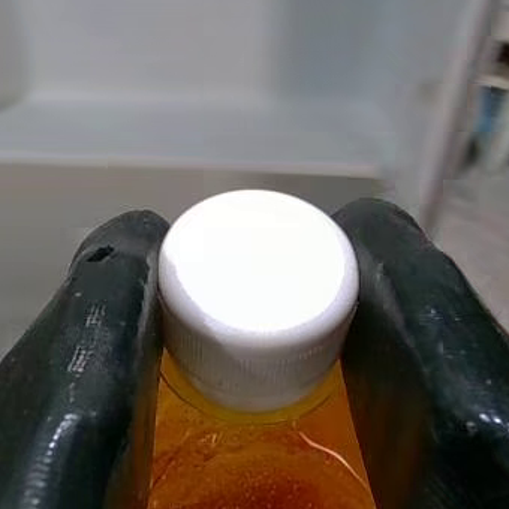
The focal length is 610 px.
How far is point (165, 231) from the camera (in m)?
0.088
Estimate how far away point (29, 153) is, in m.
0.367
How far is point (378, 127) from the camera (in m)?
0.370
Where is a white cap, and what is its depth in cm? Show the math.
Location: (258, 267)
Endpoints: (258, 190), (258, 410)
Apparent span = 410 − 190 = 220 px
Physical span ≈ 3.0 cm
Distance = focal length × physical span ÷ apparent span = 610 × 3.0 ÷ 220 = 8.3 cm
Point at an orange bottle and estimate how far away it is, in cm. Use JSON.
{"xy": [258, 479], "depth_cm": 9.6}
